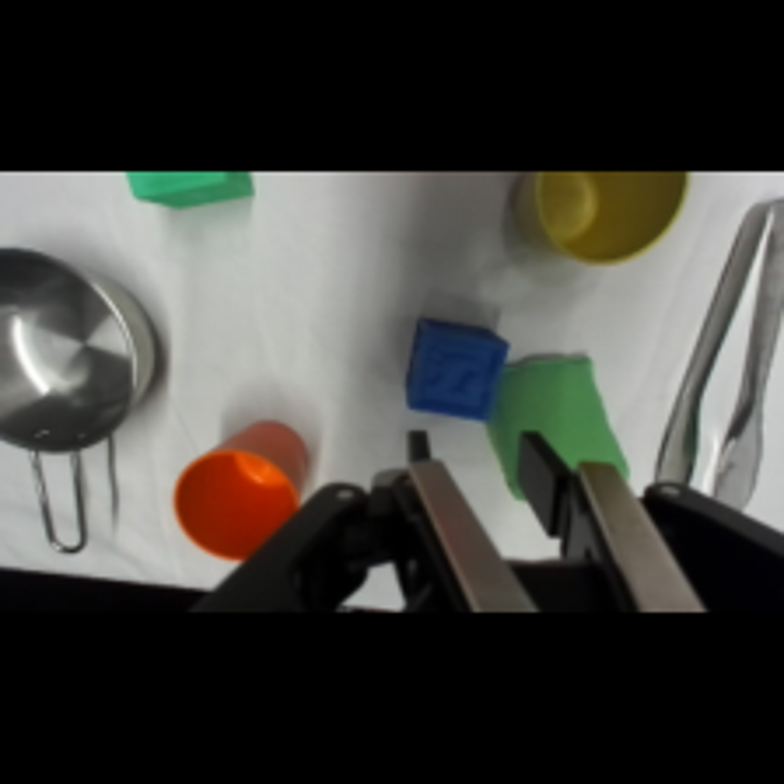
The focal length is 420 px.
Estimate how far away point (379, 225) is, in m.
0.299
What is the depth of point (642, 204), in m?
0.251
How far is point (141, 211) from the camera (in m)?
0.295
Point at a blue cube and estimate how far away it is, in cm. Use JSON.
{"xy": [456, 369], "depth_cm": 27.9}
